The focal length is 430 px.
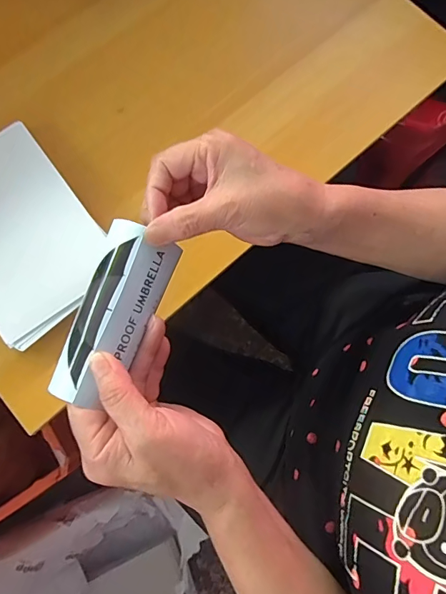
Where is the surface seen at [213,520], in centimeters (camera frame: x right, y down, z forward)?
(-0.7, 13.8, 27.2)

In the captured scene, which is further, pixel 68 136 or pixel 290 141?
pixel 290 141

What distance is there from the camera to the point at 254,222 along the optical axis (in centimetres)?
27.6

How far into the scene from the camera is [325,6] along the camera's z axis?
0.48m

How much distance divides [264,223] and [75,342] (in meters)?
0.14

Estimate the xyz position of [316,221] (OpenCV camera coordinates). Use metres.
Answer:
(0.062, -0.051, 0.291)

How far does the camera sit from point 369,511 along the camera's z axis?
10.06 inches

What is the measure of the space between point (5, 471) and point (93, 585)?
258mm

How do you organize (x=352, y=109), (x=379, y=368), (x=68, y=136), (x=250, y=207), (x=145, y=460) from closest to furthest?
(x=145, y=460) < (x=250, y=207) < (x=379, y=368) < (x=68, y=136) < (x=352, y=109)

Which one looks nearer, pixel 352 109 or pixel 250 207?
pixel 250 207

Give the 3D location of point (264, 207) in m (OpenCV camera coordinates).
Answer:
(0.025, -0.057, 0.273)

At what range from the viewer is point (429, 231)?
0.33 metres

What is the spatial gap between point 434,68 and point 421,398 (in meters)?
0.39

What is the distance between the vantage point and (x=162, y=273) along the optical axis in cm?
28.3

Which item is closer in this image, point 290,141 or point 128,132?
point 128,132

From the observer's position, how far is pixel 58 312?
1.205 feet

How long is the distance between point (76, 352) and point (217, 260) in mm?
168

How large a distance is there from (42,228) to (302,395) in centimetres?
31.3

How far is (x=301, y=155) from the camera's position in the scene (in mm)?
479

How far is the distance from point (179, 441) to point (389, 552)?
0.12 meters

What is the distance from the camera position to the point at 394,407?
0.28m

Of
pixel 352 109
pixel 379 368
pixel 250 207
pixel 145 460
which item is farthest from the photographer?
pixel 352 109

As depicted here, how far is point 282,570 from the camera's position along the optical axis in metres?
0.27
